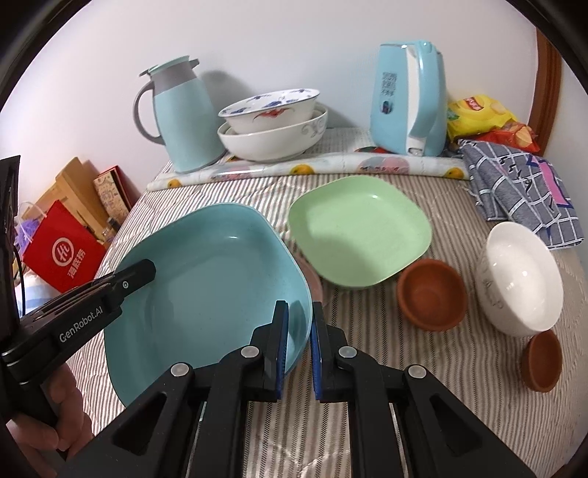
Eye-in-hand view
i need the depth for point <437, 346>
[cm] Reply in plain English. I'd estimate 16.8 cm.
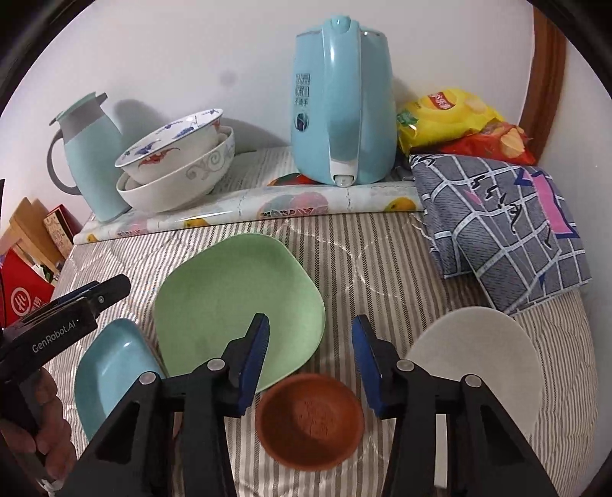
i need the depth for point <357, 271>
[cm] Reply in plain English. I'd estimate 22.4 cm.
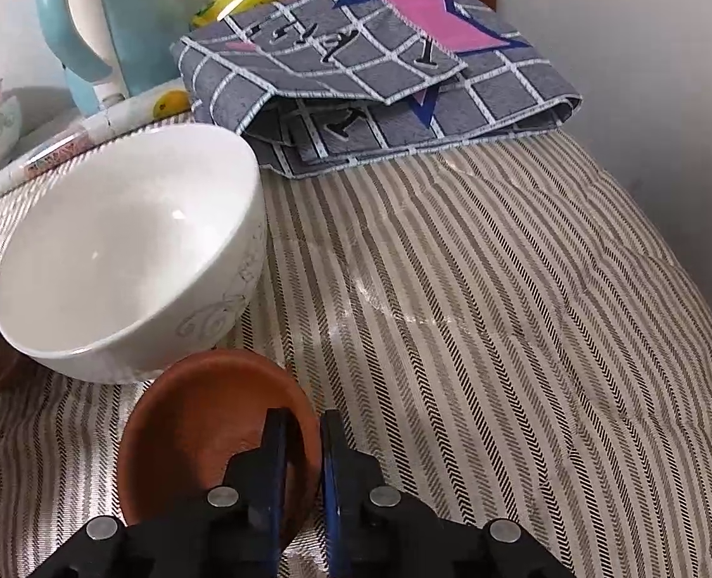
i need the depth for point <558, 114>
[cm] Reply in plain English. I'd estimate 23.2 cm.
